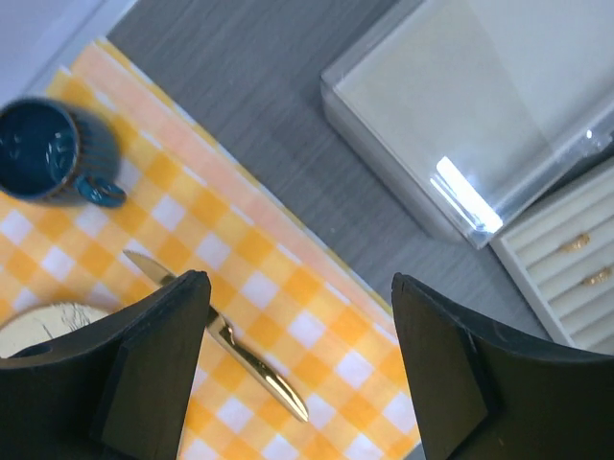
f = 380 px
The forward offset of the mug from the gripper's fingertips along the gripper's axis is 177 mm.
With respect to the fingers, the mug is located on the left.
